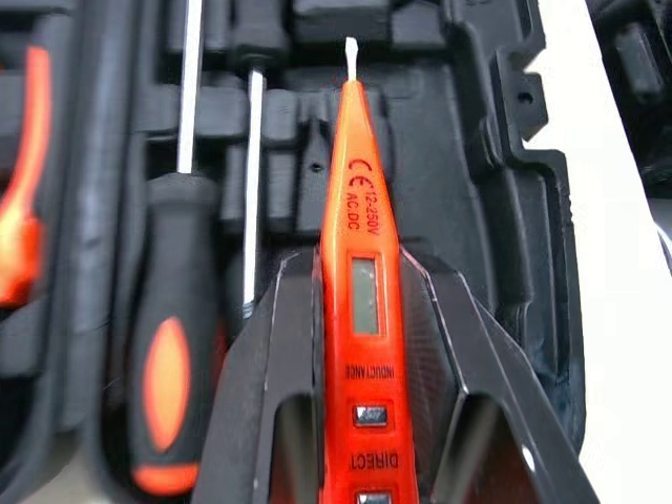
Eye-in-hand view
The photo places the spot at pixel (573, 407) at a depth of 11.9 centimeters.
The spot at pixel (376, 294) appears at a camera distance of 8.3 centimeters.
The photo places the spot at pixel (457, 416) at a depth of 5.8 centimeters.
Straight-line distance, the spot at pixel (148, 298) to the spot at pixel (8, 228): 5.5 centimeters.
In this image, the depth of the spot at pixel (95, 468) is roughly 10.2 centimeters.
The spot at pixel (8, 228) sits 12.7 centimeters from the camera.
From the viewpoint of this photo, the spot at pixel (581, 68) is 18.2 centimeters away.
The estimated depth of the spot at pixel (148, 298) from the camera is 11.5 centimeters.
